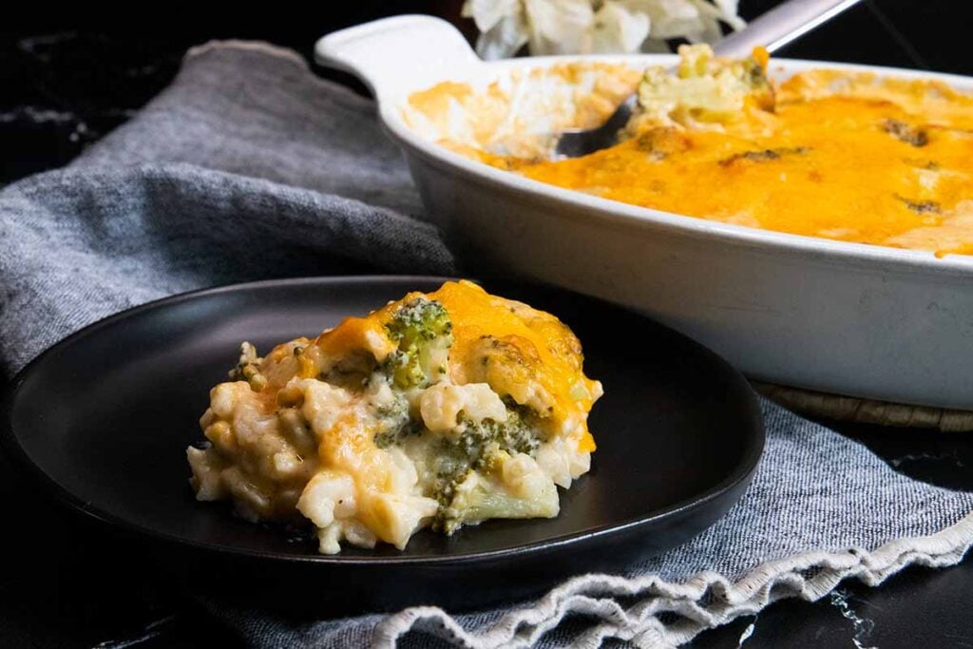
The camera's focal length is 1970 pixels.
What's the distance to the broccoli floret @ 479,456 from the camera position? 524 mm
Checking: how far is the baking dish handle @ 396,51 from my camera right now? 795 mm
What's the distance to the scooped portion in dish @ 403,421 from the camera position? 525 mm
